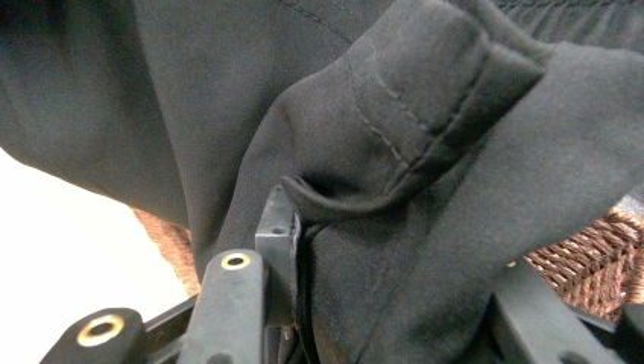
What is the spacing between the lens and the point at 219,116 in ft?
0.48

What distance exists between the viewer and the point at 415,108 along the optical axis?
0.07m

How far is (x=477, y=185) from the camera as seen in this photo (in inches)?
2.56

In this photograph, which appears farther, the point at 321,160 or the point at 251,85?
the point at 251,85

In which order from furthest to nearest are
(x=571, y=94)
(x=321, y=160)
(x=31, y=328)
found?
(x=31, y=328), (x=321, y=160), (x=571, y=94)

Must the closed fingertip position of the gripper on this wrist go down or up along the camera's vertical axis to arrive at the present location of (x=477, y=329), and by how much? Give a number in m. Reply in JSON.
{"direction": "down", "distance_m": 0.023}

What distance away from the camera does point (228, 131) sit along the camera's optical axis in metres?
0.15

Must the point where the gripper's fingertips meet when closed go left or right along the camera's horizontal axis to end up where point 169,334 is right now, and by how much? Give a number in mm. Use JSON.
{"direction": "left", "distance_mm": 39}

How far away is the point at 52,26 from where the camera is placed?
148mm

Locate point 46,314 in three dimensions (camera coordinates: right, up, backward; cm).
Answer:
(-23.3, -11.3, -27.8)

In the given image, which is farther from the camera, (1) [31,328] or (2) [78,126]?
(1) [31,328]

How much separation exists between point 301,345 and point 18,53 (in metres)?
0.18

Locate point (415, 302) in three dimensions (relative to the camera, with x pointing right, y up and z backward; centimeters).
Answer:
(1.9, -2.4, -6.6)

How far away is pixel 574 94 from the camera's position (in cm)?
6.0

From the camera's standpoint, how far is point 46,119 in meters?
0.16

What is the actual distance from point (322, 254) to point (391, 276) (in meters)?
0.02

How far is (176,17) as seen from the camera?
5.34 inches

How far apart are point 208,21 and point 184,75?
0.082 feet

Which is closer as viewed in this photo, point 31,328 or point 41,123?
point 41,123

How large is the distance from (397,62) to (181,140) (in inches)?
4.46

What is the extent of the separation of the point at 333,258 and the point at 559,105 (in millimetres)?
57

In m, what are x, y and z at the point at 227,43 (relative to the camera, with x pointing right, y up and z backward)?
(-0.042, 0.062, -0.147)

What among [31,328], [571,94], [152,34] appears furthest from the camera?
[31,328]

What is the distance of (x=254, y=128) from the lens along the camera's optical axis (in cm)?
14.6

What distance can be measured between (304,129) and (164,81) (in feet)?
0.29

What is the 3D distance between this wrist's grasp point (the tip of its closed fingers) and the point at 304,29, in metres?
0.09

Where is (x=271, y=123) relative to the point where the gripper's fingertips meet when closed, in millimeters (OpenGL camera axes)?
(-27, 28, -9)
